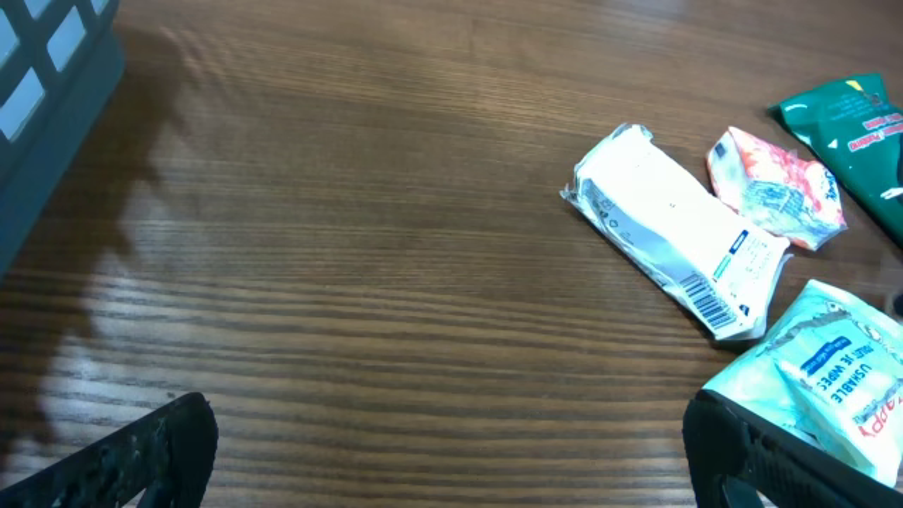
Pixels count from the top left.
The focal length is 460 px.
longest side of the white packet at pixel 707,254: 11.9 centimetres.
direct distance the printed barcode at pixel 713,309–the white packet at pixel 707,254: 2.8 centimetres.
